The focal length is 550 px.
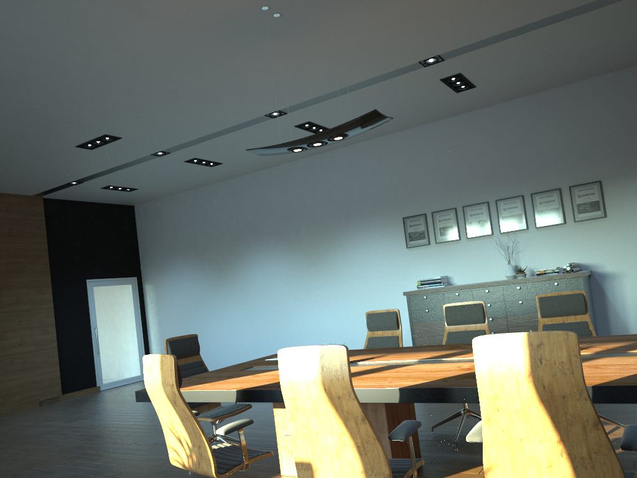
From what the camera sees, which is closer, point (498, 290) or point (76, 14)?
point (76, 14)

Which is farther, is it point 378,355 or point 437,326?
point 437,326

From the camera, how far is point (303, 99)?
22.0ft

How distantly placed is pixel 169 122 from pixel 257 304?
13.8 feet

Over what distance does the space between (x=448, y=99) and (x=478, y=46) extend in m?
1.60

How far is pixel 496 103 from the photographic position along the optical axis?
7.79 meters

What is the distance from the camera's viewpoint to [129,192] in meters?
10.6

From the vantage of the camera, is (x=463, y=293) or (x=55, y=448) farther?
(x=463, y=293)

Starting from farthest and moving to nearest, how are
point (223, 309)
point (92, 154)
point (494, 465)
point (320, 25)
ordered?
point (223, 309), point (92, 154), point (320, 25), point (494, 465)

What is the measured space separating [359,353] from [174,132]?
424 cm

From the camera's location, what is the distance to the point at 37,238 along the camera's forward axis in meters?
9.84

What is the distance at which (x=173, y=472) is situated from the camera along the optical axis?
4.69 metres

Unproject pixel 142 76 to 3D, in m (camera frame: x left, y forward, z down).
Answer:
(1.75, 5.48, -1.87)

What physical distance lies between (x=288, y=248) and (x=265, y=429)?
14.6 feet

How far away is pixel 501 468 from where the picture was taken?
2305 mm

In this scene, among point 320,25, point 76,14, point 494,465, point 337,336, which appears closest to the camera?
point 494,465

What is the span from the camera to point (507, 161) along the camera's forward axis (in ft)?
25.4

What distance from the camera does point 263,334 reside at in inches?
398

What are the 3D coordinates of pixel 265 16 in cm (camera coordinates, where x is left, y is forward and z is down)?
(44, 461, -207)

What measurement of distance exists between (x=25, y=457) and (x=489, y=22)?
649 cm

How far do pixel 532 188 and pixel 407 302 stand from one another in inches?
91.4

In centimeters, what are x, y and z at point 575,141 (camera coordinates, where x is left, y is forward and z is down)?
(-339, 729, -162)

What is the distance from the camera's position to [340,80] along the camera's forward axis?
622 centimetres
